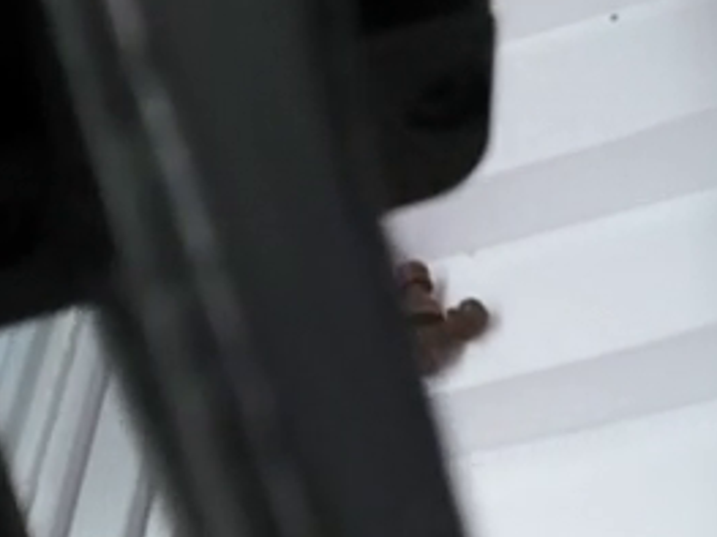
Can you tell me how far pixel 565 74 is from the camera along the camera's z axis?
1.632 feet

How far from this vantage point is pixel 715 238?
0.422m

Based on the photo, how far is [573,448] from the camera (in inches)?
15.48

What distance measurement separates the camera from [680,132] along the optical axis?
17.65 inches

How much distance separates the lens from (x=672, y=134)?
0.448m

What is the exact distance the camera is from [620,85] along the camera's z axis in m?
0.484

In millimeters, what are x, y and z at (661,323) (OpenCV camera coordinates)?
(90, 16, 409)

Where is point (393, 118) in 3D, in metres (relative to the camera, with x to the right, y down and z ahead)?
(0.003, -0.013, 0.116)

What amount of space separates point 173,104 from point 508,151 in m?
0.438

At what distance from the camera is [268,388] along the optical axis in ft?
0.152

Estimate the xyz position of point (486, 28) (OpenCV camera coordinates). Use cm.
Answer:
(1.1, -2.0, 11.5)

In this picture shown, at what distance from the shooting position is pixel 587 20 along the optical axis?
0.510 meters

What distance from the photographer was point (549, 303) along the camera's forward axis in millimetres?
431
